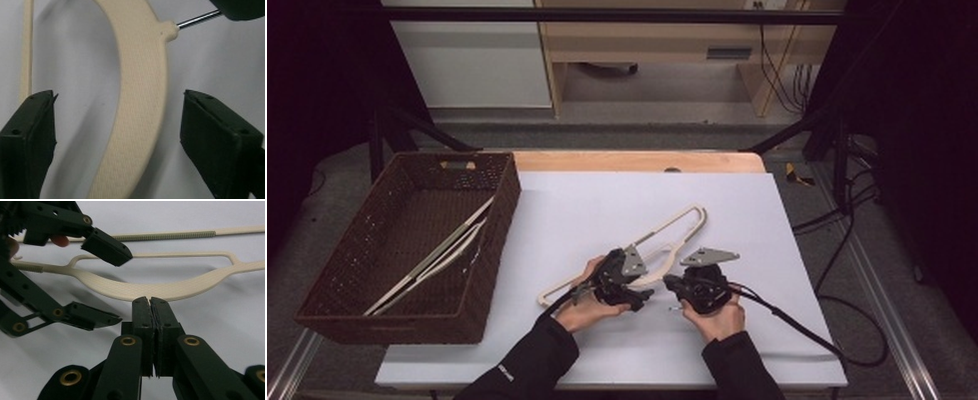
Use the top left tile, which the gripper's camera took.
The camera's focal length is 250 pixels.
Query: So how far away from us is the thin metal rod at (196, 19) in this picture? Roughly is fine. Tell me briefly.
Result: Estimated at 141mm.
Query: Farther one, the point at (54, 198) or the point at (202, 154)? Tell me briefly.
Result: The point at (54, 198), it's more distant.
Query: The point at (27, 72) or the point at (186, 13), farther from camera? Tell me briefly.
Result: The point at (186, 13) is farther.
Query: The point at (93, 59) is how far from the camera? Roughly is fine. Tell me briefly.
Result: The depth is 143mm.
